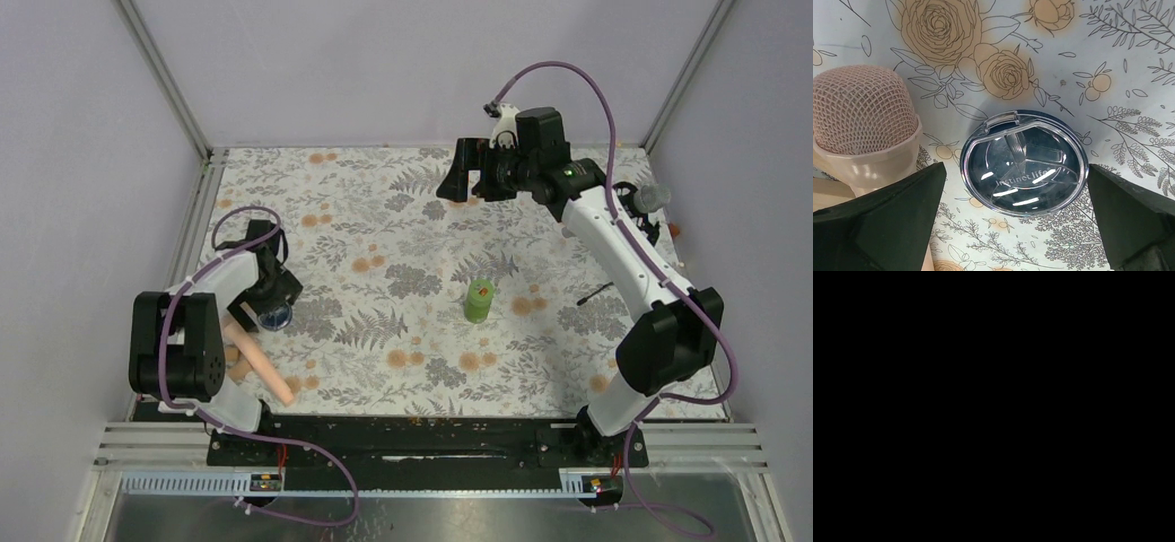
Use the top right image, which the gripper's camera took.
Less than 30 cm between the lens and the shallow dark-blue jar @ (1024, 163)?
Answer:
yes
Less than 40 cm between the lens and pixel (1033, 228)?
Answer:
yes
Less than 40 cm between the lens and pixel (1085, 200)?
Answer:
yes
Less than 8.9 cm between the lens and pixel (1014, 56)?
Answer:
no
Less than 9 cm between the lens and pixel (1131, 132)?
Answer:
no
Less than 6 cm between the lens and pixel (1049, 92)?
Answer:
no
